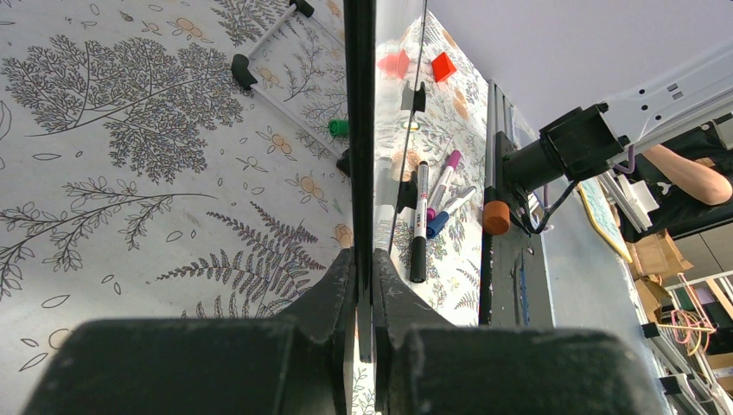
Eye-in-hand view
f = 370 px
The real-world distance between pixel (239, 285) and pixel (592, 187) is approximately 1088 millimetres.
Measured from the camera, pixel (261, 309) is 191 millimetres away.
From the lens, pixel (28, 118) is about 156 millimetres away.
The depth of pixel (239, 285) is 188 millimetres.
